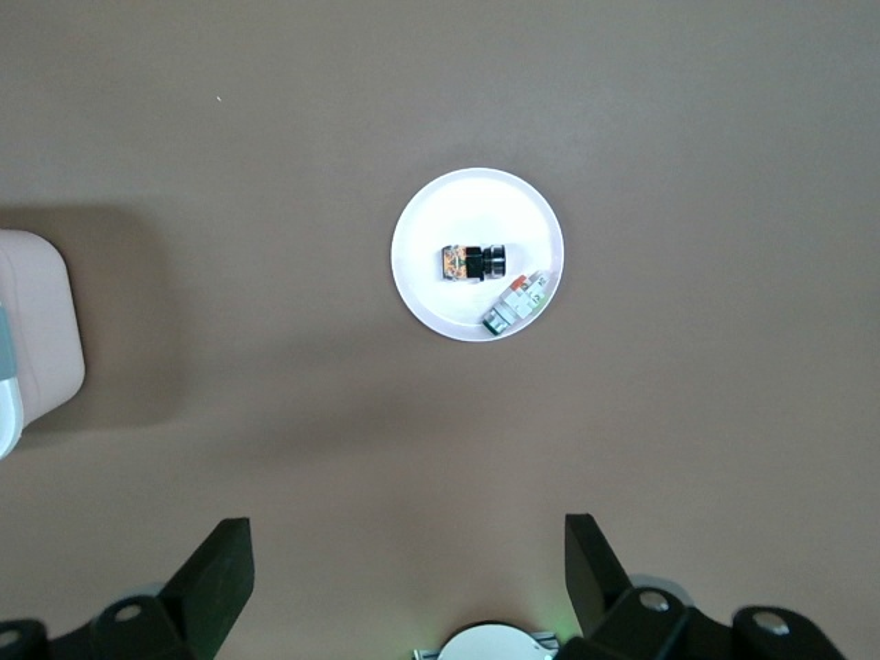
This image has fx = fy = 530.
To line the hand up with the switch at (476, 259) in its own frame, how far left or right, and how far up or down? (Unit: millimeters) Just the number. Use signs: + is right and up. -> (50, 90)
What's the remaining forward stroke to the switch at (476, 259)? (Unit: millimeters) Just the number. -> 410
